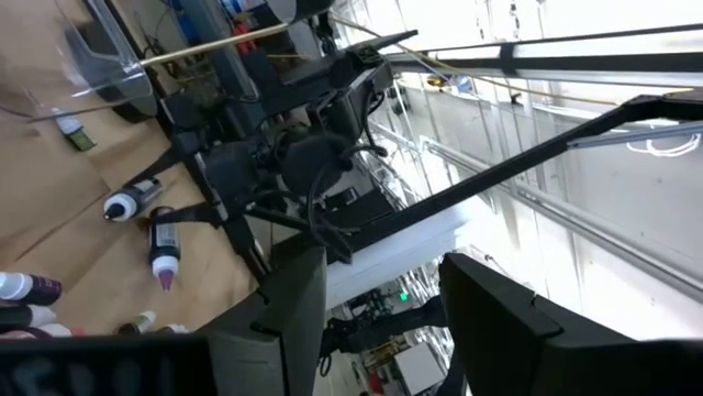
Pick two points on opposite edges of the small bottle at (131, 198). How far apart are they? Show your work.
Physical size ≈ 3.2 cm
Endpoints: (124, 187), (140, 211)
Apparent size = √((140 − 124)² + (211 − 187)²) = 29 px
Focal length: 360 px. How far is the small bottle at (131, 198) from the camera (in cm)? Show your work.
Distance from the camera = focal length × physical size / apparent size = 360 × 3.2 / 29 = 39.7 cm
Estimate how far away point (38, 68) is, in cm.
29.9
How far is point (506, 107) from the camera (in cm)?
346.4
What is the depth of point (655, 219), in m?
2.242
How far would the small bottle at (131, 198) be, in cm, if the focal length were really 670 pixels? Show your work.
Distance from the camera = focal length × physical size / apparent size = 670 × 3.2 / 29 = 73.9 cm
